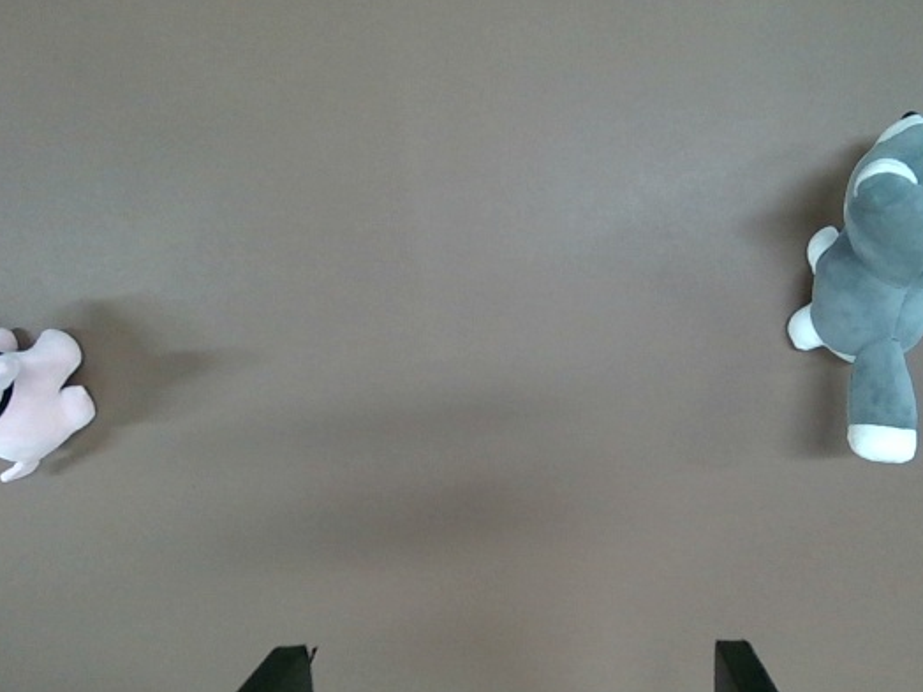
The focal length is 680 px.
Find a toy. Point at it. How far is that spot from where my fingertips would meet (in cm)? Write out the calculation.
Where the fingertips would meet: at (514, 652), depth: about 16.4 cm
Toy: at (36, 411), depth: about 59.0 cm
Forward = object depth - fingertip depth = 59.0 - 16.4 = 42.6 cm
Right of the fingertips: about -44.6 cm
Down from the fingertips: about -5.4 cm
Total distance = sqrt(forward^2 + right^2 + down^2) = sqrt(42.6^2 + (-44.6)^2 + (-5.4)^2) = 61.9 cm
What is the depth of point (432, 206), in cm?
61.2
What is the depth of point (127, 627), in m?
0.690
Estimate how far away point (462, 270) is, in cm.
62.3
